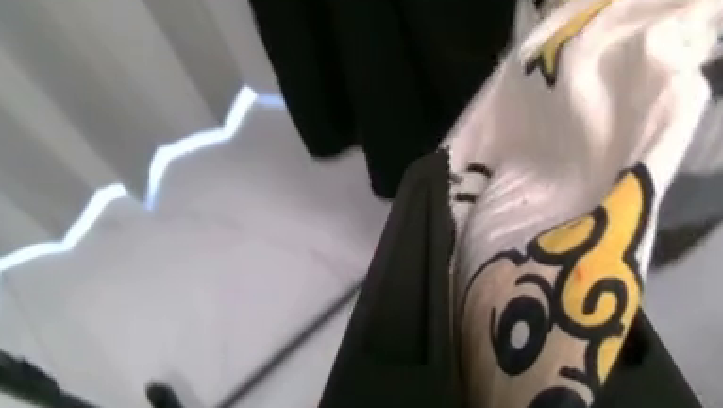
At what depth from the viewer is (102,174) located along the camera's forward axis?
1.392 m

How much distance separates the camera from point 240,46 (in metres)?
1.428

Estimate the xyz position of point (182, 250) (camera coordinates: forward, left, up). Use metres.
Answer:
(1.361, 0.374, -0.097)

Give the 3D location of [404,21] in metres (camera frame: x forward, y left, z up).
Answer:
(0.710, -0.053, 0.213)

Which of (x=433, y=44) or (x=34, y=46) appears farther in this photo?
(x=34, y=46)

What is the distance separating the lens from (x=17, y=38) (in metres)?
1.106

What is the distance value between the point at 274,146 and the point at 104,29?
1.429ft

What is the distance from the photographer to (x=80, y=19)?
1159 mm

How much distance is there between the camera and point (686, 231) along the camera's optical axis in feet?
3.341

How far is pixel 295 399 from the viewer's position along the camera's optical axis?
1143mm

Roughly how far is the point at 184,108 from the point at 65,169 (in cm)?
27.1

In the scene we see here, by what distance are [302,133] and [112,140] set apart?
0.610 m

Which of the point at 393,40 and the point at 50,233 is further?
the point at 50,233

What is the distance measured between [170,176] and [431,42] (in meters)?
0.923

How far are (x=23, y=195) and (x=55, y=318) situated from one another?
0.256 m

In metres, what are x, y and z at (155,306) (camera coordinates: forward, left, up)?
(1.299, 0.409, -0.207)

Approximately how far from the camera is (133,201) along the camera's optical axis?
144.5 cm

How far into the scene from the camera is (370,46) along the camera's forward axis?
0.732m

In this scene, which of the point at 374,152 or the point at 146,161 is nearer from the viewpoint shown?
the point at 374,152

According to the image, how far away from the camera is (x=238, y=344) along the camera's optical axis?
122.2 centimetres

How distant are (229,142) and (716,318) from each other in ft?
3.633

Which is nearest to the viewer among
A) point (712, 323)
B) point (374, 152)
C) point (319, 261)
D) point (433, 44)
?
point (433, 44)

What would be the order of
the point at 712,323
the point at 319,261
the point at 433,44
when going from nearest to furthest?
1. the point at 433,44
2. the point at 712,323
3. the point at 319,261
